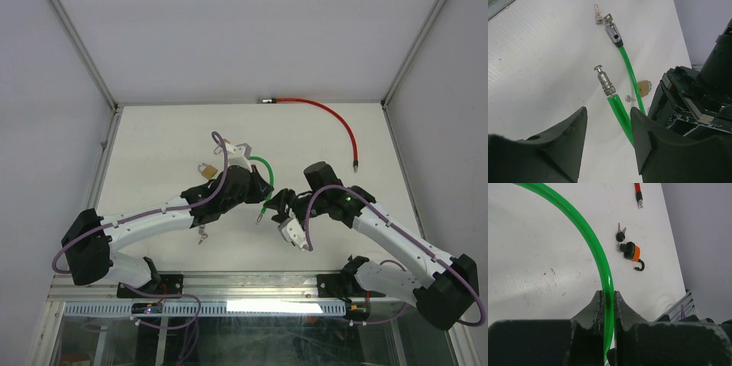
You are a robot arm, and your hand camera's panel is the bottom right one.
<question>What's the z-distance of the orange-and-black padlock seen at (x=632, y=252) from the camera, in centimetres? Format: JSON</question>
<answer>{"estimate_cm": 39.9}</answer>
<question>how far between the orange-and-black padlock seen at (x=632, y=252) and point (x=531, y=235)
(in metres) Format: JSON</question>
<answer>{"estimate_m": 0.242}</answer>
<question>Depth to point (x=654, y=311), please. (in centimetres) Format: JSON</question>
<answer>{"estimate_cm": 47.4}</answer>
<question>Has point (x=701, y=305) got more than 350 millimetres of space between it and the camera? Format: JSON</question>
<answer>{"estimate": true}</answer>
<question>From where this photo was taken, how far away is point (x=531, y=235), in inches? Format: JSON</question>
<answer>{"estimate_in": 10.7}</answer>
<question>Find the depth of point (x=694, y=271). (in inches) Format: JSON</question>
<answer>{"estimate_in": 23.9}</answer>
